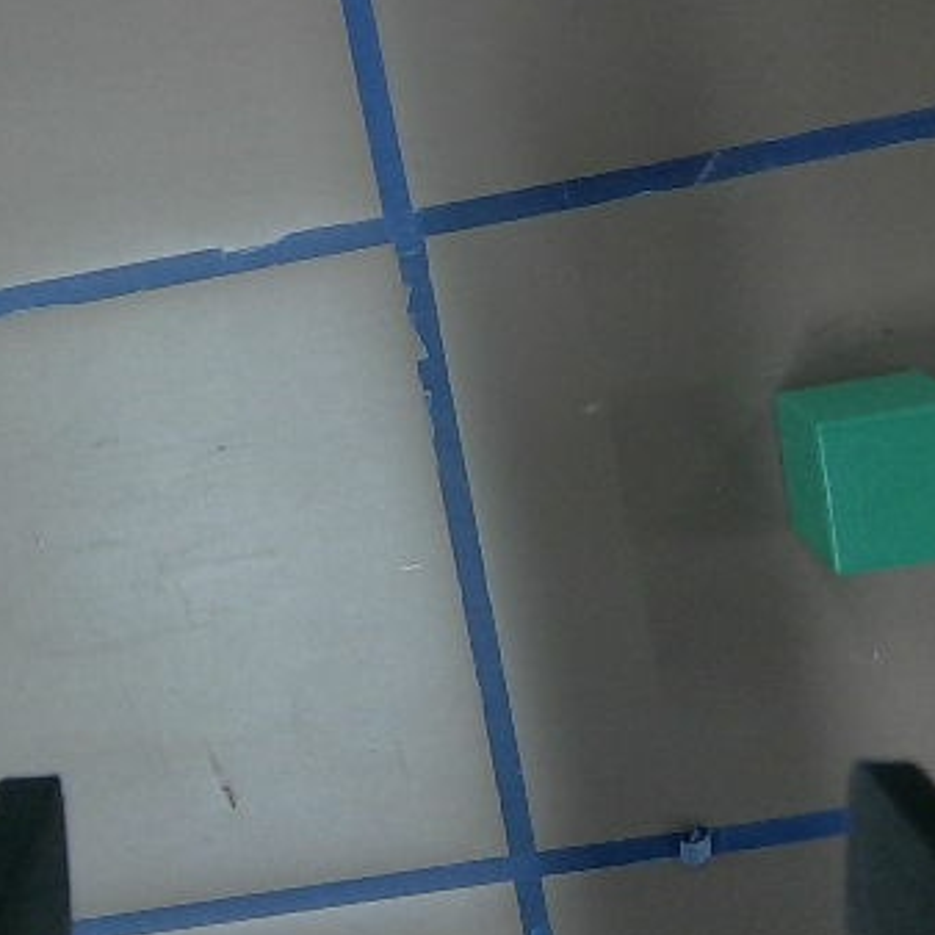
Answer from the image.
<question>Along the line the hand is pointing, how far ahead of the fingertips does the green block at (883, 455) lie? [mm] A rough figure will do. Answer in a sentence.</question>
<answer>The remaining forward travel before the fingers are even with the green block at (883, 455) is 231 mm.</answer>
